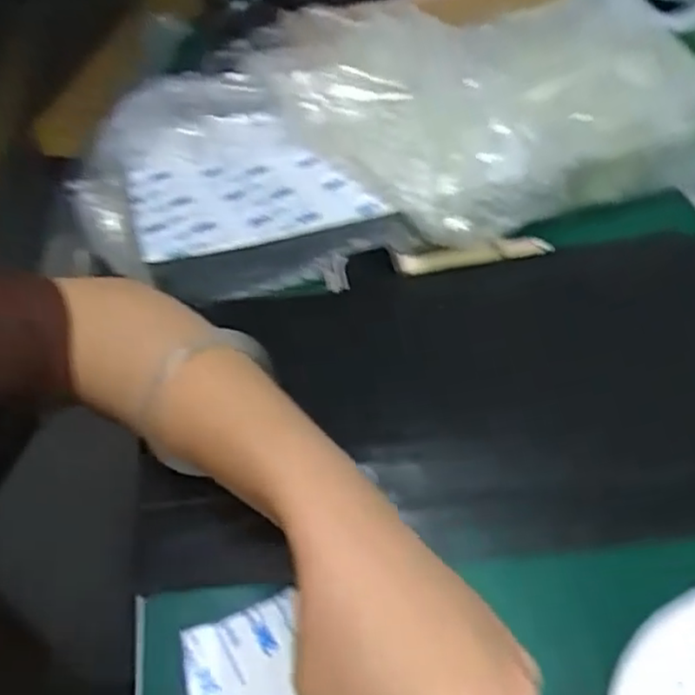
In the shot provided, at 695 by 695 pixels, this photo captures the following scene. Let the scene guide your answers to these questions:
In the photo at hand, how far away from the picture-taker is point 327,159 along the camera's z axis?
0.407 m

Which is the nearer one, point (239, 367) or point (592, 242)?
point (239, 367)

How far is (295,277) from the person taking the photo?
0.396 metres

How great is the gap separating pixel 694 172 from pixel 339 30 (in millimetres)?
240

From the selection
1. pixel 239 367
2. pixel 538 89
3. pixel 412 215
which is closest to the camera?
pixel 239 367

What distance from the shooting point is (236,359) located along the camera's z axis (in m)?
0.282

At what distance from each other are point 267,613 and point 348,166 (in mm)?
253

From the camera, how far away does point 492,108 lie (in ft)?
1.326

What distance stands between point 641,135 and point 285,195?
0.683 ft

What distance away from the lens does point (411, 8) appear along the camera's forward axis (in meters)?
0.426

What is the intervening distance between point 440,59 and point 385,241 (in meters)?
0.119

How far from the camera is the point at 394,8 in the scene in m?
0.431

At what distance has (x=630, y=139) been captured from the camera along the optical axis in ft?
1.277

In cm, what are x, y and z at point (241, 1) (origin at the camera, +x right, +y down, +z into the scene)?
(-7.0, -23.0, 45.3)

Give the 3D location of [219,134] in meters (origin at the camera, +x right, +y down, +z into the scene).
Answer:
(-0.079, -0.132, 0.422)

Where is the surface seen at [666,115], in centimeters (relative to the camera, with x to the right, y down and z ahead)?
(18.1, -13.1, 38.3)

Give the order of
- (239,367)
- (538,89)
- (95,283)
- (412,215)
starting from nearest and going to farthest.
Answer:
(239,367) → (95,283) → (412,215) → (538,89)

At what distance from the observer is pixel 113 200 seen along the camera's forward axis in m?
0.415

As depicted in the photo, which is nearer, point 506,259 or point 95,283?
point 95,283

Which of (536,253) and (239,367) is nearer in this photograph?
(239,367)

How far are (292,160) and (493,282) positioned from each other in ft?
0.463

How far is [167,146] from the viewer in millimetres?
409
